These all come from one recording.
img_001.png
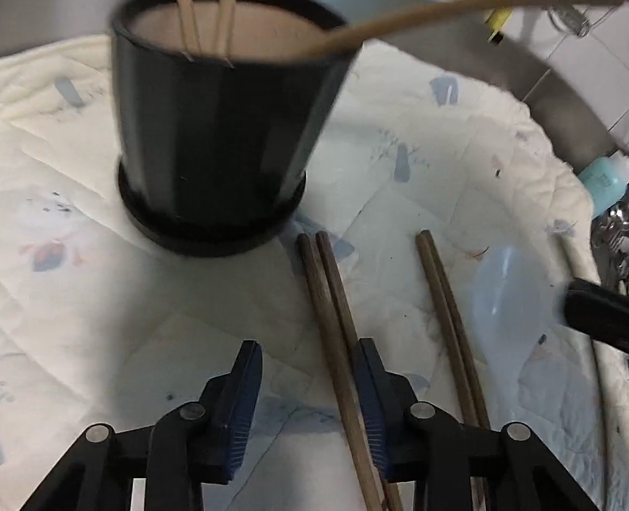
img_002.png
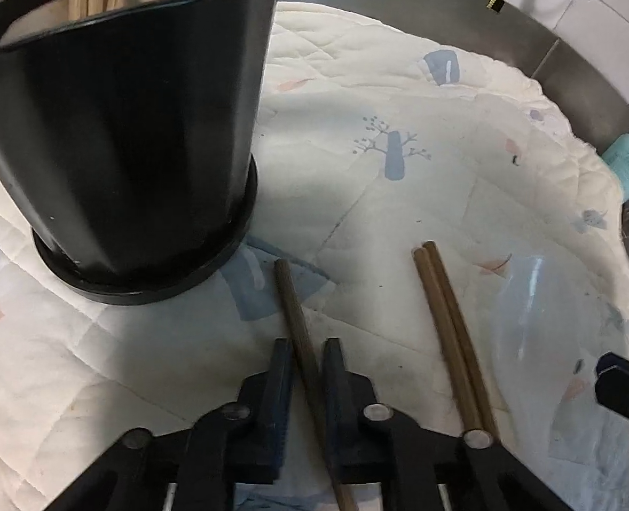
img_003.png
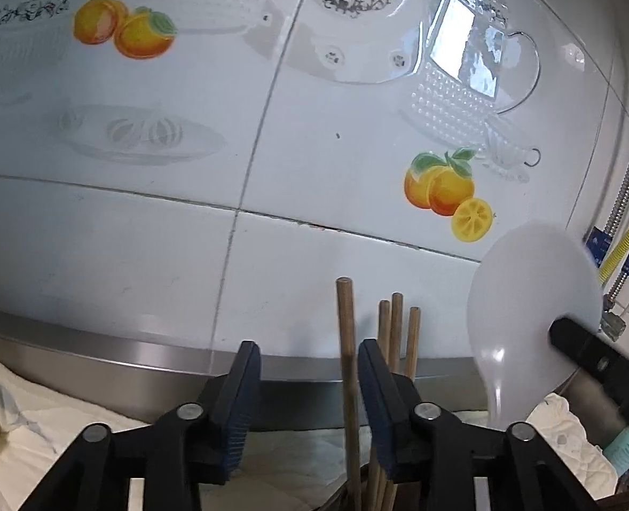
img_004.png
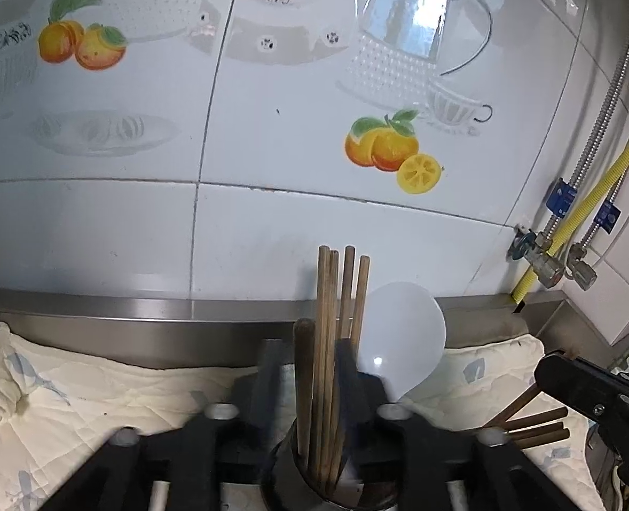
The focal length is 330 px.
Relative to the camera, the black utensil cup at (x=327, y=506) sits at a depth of 6.7 inches.
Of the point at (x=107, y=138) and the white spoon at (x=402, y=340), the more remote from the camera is the white spoon at (x=402, y=340).
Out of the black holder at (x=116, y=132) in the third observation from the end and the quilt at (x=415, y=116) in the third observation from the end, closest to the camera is the black holder.
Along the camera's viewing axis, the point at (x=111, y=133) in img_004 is 6.9 inches out.
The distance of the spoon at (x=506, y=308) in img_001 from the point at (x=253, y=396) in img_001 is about 8.0 inches.
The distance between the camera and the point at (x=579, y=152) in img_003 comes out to 9.7 inches.
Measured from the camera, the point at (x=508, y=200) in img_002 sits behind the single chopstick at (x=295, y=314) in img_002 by 3.2 inches.
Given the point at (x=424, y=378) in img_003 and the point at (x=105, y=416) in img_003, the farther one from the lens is the point at (x=424, y=378) in img_003.
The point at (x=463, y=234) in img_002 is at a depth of 7.2 inches.
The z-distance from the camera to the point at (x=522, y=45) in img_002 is 12.0 inches.
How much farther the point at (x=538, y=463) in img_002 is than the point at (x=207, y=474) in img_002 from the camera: 2.5 inches.
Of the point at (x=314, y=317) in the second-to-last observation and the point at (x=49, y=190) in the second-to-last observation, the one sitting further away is the point at (x=314, y=317) in the second-to-last observation.
